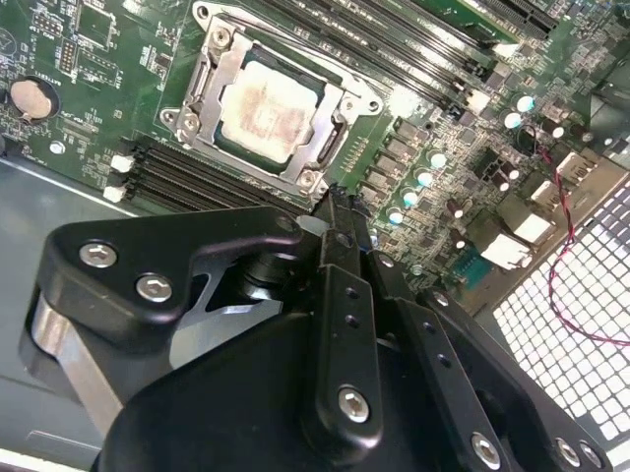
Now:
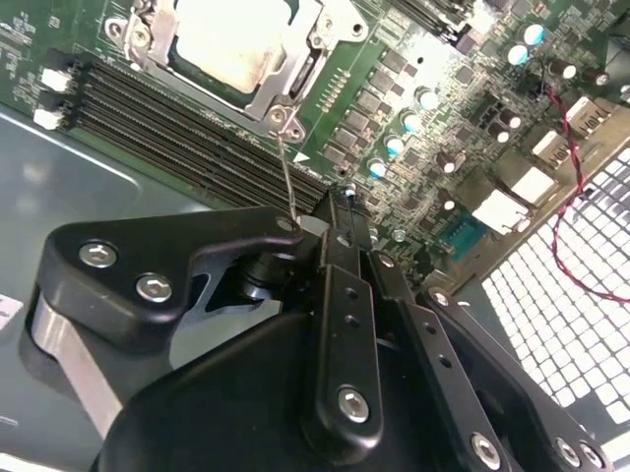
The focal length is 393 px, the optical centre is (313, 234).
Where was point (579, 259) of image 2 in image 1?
[574, 295]
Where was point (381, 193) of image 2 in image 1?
[399, 235]
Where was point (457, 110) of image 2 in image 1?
[463, 164]
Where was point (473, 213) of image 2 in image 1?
[481, 254]
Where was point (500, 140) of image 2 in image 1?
[502, 189]
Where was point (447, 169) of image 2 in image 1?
[457, 215]
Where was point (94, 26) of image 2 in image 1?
[151, 115]
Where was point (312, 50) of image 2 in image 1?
[335, 125]
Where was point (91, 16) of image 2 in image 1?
[148, 107]
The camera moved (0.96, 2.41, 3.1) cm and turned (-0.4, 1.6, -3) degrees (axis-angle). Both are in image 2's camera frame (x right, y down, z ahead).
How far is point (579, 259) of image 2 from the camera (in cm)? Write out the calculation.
Same point in image 1: (574, 295)
Lens distortion: small
Corrected for the turn = (574, 295) rotated by (0.4, -1.6, 3) degrees = (555, 304)
Shift in y = 304 − 259 = 45 px
Pixels from centre = 304 − 234 = 70 px
Depth = (focal length × move down − pixels from centre × move ahead) / shift = (393 × 2.41 − 70 × 3.1) / 45 = (947.13 − 217) / 45 = 730.13 / 45 = 16.2 cm
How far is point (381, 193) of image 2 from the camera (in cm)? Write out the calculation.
Same point in image 1: (399, 235)
Lens distortion: small
Corrected for the turn = (399, 235) rotated by (0.4, -1.6, 3) degrees = (387, 236)
Shift in y = 236 − 193 = 43 px
Pixels from centre = 236 − 234 = 2 px
Depth = (focal length × move down − pixels from centre × move ahead) / shift = (393 × 2.41 − 2 × 3.1) / 43 = (947.13 − 6.2) / 43 = 940.93 / 43 = 21.9 cm
